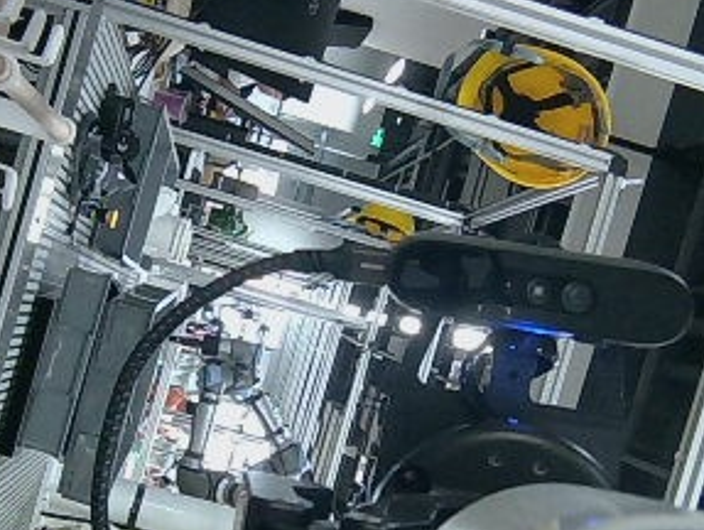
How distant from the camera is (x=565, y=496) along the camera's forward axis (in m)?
0.187

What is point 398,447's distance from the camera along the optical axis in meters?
0.320

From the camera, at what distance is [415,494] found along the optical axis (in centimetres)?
27.2

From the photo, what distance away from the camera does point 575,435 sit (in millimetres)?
320

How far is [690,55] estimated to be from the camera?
1.363 metres

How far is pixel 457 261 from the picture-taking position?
318 millimetres

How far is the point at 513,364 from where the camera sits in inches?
12.81

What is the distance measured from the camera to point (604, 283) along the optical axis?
324 mm

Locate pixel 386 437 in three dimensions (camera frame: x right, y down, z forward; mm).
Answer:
(10, 49, 318)

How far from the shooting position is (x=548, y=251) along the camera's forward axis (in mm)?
326
